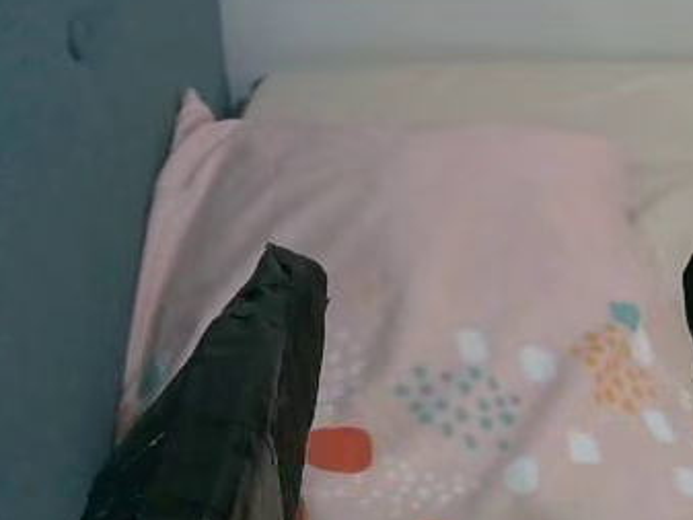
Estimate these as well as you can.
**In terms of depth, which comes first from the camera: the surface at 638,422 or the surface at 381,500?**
surface at 381,500

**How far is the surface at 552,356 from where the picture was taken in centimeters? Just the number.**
44.5

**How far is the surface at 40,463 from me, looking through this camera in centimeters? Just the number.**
38.2

